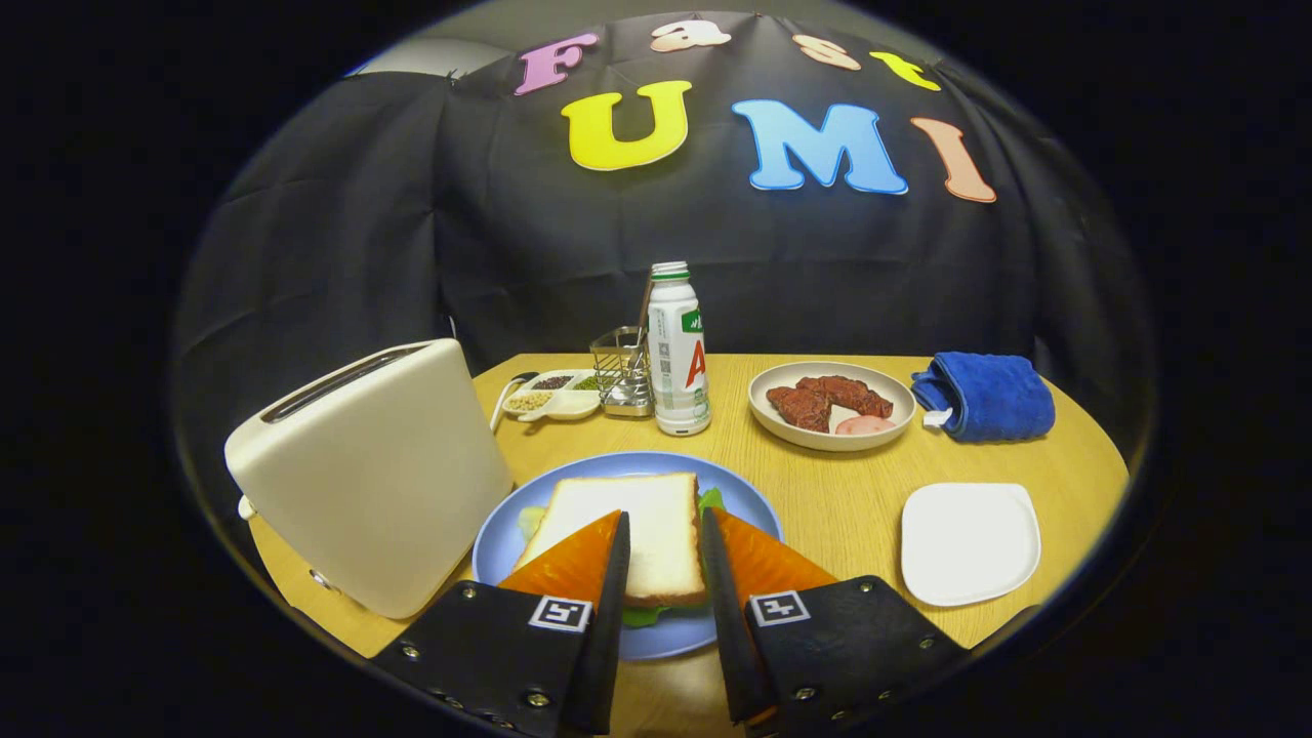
Q: Tell me if the white bottle would slide into a 1 inch opening without touching the sides. Yes or no?
A: no
Q: What's the spatial distance between the blue plate at (616, 467) and the round wooden table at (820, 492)?
A: 7.0 inches
